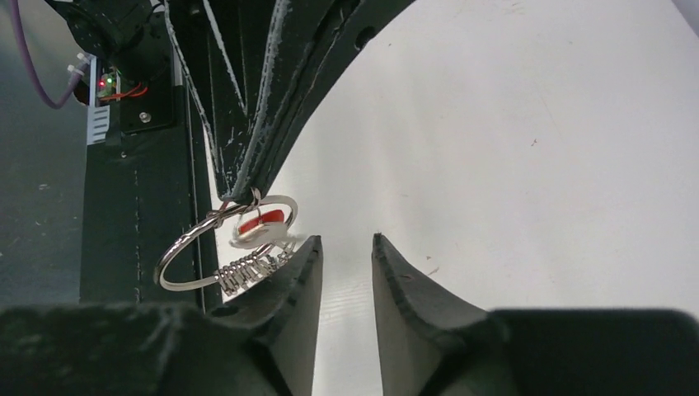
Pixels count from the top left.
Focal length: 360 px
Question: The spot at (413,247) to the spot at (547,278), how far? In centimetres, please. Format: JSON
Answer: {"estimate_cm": 15.1}

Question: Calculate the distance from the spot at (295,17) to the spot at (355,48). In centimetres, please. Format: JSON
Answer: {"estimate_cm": 2.9}

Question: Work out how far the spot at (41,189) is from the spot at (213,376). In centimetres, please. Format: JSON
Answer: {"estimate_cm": 54.0}

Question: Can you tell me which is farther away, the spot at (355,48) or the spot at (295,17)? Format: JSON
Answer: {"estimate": "spot at (355,48)"}

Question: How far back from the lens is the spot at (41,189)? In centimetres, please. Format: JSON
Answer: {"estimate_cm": 43.6}

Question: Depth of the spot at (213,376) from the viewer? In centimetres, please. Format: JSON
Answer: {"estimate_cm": 4.1}

